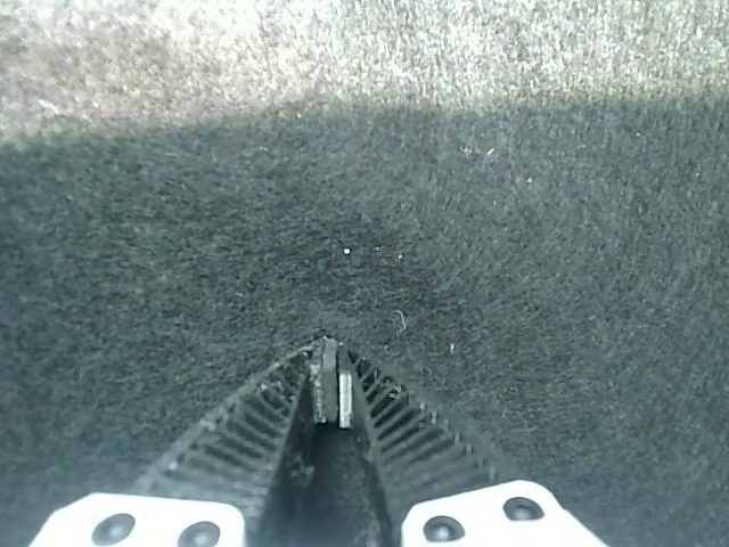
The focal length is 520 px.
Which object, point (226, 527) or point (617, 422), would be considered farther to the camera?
point (617, 422)

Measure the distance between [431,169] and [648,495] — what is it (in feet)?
0.330

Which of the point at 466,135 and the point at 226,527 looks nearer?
the point at 226,527

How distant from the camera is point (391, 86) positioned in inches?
4.52

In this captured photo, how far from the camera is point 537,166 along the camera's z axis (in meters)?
0.121

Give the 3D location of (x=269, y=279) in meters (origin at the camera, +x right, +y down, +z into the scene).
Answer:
(-0.020, 0.003, 0.118)

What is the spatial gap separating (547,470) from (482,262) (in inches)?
2.19

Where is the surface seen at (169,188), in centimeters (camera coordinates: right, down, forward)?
(-4.1, -1.7, 11.1)

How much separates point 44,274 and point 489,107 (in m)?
0.104

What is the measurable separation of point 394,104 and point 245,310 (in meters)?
0.057

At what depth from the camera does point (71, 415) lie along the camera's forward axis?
116 mm

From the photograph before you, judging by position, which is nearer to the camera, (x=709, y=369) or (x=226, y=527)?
(x=226, y=527)

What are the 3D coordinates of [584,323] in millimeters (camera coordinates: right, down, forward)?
(55, 14, 127)

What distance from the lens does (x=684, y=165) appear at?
12.5cm

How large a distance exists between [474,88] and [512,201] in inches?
1.07

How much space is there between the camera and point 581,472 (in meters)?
0.131

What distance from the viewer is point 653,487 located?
0.133 meters

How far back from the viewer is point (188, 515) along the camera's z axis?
7.2cm

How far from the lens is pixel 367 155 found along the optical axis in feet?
0.381

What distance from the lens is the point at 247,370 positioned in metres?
0.120
